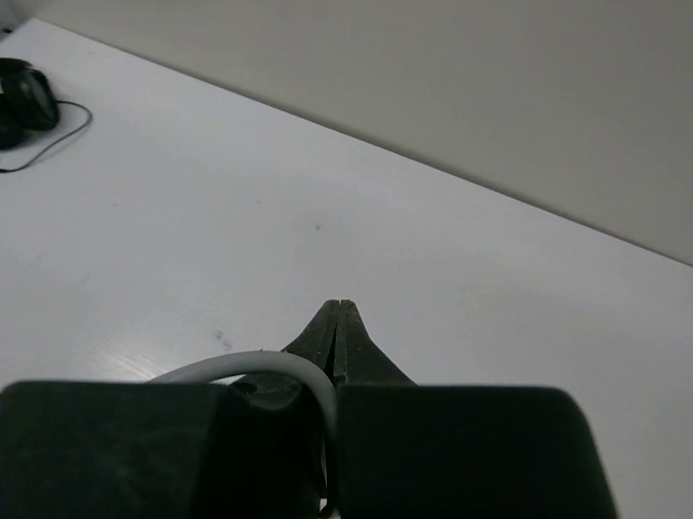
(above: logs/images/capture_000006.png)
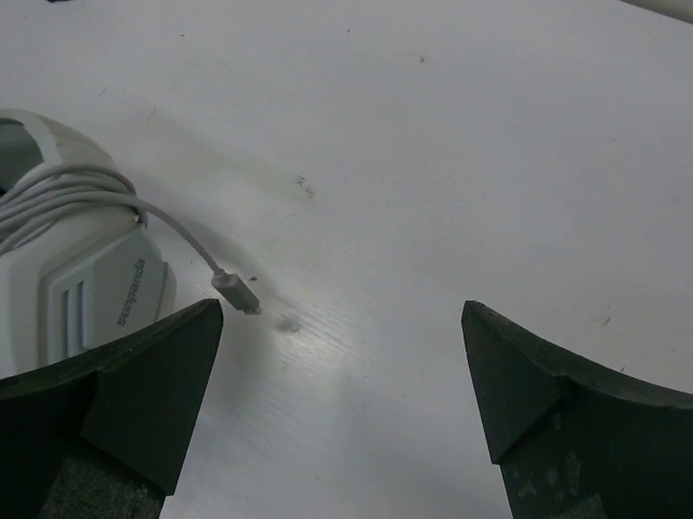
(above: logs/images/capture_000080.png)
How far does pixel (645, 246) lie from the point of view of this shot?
From the lens, pixel (645, 246) is about 32.7 cm away.
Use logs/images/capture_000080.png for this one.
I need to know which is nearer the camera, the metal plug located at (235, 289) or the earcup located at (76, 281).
Looking at the metal plug located at (235, 289) and the earcup located at (76, 281), what sits nearer the lens is the earcup.
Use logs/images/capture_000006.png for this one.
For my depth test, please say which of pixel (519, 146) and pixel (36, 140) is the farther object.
Of pixel (519, 146) and pixel (36, 140), the camera is farther from pixel (36, 140).
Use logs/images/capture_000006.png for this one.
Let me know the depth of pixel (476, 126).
The camera sees pixel (476, 126) at a depth of 46.7 cm.
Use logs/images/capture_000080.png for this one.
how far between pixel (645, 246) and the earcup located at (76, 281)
The estimated distance from the earcup located at (76, 281) to pixel (645, 246) is 37.9 cm.
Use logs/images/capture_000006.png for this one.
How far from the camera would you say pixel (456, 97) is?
The scene depth at pixel (456, 97) is 44.5 cm.
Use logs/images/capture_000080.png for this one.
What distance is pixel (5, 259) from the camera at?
Pixel (5, 259) is at a depth of 18.3 cm.
